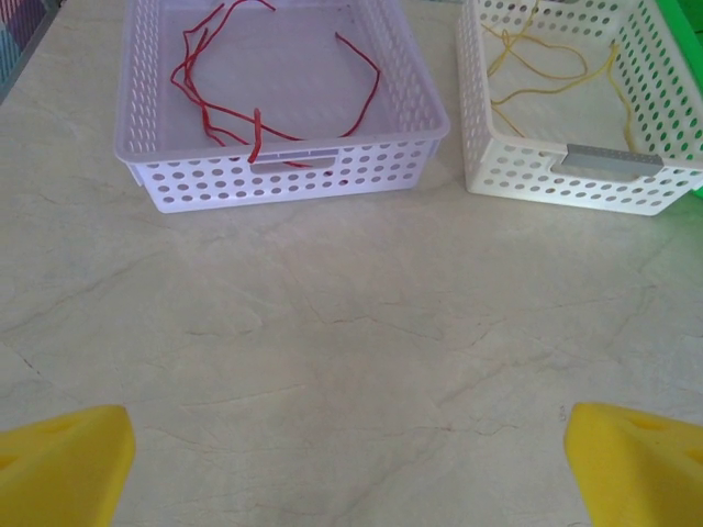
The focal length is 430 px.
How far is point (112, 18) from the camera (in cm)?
50.6
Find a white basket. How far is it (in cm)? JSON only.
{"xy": [279, 63], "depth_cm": 48.5}
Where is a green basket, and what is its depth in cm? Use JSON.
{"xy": [684, 27], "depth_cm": 42.1}
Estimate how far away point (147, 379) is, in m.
0.307
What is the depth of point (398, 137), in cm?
33.2
